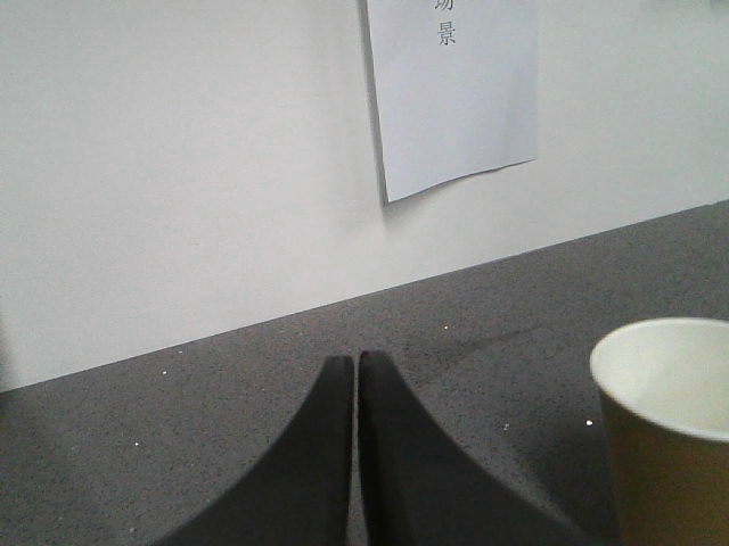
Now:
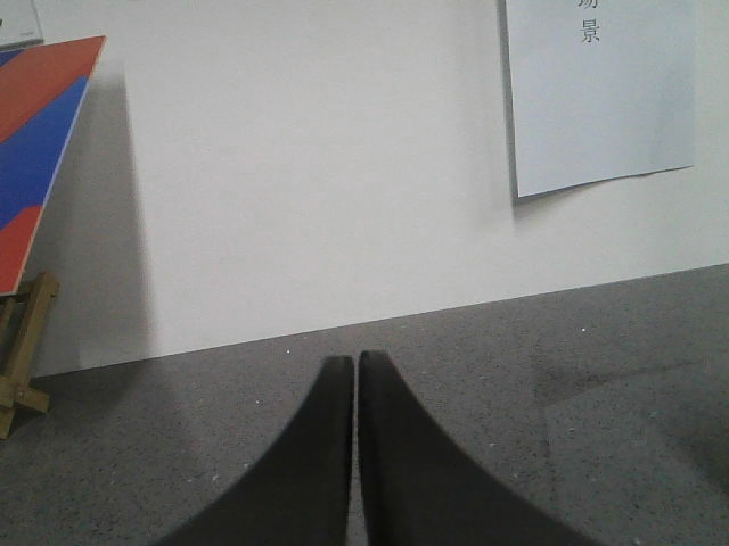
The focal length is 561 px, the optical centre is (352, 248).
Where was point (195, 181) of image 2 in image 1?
[36, 200]
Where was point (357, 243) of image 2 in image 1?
[228, 252]
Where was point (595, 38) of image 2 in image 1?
[451, 40]
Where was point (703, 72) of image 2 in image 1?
[547, 72]
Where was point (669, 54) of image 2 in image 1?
[518, 56]
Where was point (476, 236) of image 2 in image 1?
[347, 235]
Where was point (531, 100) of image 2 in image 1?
[393, 103]
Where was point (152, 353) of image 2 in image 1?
[9, 385]
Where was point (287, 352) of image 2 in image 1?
[163, 373]
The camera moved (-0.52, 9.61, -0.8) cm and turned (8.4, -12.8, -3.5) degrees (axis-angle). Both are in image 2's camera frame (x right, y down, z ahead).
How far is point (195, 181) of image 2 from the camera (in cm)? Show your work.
In image 1: (36, 200)
Lens distortion: small
With the camera's turn undone = (36, 200) rotated by (-8.4, 12.8, 3.5) degrees = (186, 269)
Disparity in y = 269 - 181 = 88 px
Pixels from centre = 269 - 248 = 21 px
Depth = (focal length × move down - pixels from centre × move ahead) / disparity = (561 × 9.61 - 21 × (-0.8)) / 88 = (5391.21 - (-16.8)) / 88 = 5408.01 / 88 = 61.5 cm
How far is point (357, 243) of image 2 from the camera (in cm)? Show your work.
In image 1: (228, 252)
Lens distortion: small
With the camera's turn undone = (228, 252) rotated by (-8.4, 12.8, 3.5) degrees = (352, 330)
Disparity in y = 330 - 243 = 87 px
Pixels from centre = 330 - 248 = 82 px
Depth = (focal length × move down - pixels from centre × move ahead) / disparity = (561 × 9.61 - 82 × (-0.8)) / 87 = (5391.21 - (-65.6)) / 87 = 5456.81 / 87 = 62.7 cm
